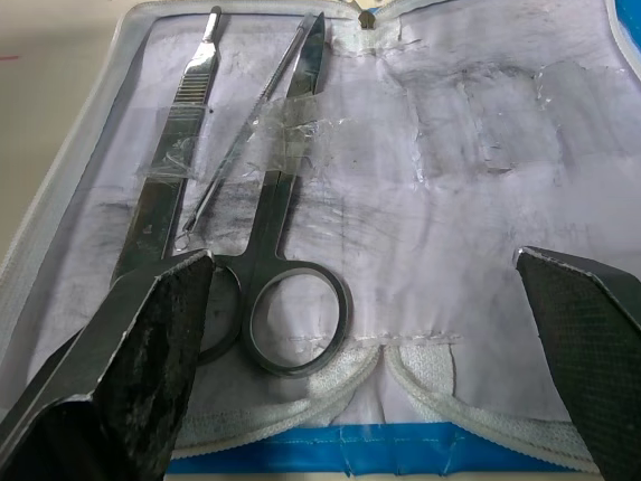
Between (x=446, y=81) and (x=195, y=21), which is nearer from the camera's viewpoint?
(x=446, y=81)

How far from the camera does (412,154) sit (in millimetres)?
112

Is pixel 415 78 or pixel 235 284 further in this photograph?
pixel 415 78

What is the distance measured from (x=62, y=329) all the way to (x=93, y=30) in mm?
128

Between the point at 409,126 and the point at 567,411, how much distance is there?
75 millimetres

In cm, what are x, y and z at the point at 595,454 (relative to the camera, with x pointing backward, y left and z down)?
(-7.2, -4.6, 3.6)

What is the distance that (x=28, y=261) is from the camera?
0.097 metres

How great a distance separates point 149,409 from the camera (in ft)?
0.219

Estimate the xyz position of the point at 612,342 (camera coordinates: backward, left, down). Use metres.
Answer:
(-0.067, -0.045, 0.016)

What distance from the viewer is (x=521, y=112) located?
0.118 meters

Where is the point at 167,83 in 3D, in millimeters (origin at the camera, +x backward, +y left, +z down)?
(-133, 47, -48)

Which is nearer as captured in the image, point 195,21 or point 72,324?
point 72,324

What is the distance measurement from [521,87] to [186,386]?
4.53 inches

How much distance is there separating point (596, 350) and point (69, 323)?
0.099 meters

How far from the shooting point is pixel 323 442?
0.079 m

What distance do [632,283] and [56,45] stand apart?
19.2cm

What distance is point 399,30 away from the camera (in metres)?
0.141

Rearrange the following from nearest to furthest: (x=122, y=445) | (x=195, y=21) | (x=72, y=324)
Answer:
(x=122, y=445) → (x=72, y=324) → (x=195, y=21)

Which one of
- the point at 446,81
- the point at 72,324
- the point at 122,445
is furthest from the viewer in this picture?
the point at 446,81

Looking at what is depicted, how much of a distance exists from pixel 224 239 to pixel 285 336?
28 mm

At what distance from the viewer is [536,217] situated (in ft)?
0.333

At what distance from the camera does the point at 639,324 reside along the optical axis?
2.44 inches

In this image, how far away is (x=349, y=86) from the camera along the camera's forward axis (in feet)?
0.421
